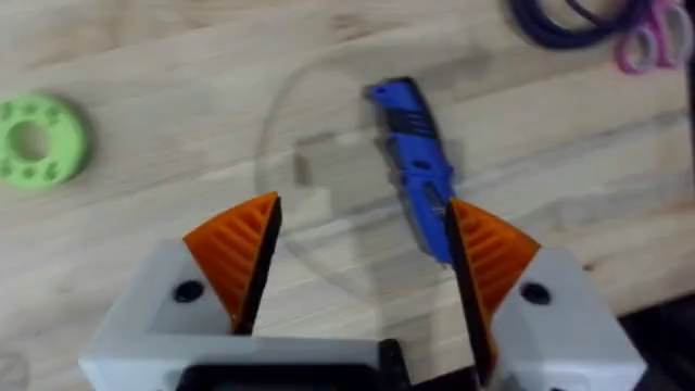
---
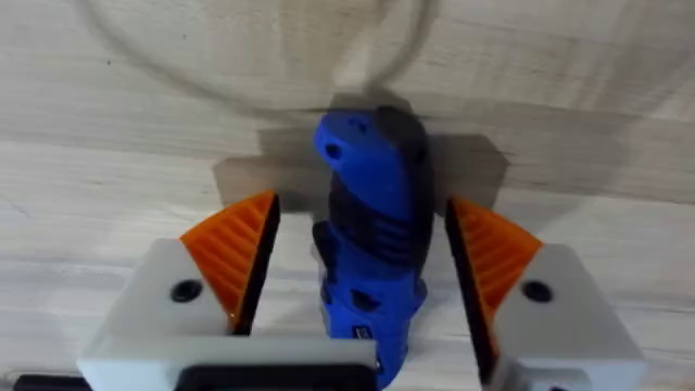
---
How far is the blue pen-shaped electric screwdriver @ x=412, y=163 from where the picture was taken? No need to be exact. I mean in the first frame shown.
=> ~40 centimetres
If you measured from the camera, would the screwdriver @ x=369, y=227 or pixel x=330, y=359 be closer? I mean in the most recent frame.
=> Pixel x=330, y=359
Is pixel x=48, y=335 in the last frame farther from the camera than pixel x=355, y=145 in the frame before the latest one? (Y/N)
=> N
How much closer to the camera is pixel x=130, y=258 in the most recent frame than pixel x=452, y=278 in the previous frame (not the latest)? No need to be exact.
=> 22 centimetres
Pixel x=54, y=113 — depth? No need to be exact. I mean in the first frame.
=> ~37 centimetres
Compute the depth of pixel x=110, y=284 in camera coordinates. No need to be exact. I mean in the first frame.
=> ~42 centimetres
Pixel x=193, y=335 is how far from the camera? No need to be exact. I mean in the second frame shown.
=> ~13 centimetres
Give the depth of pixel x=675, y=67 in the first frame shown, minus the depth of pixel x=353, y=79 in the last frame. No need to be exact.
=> 29 centimetres
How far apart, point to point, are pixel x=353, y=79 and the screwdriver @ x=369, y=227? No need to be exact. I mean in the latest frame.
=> ~6 centimetres
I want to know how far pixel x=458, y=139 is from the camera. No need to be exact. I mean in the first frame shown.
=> ~44 centimetres
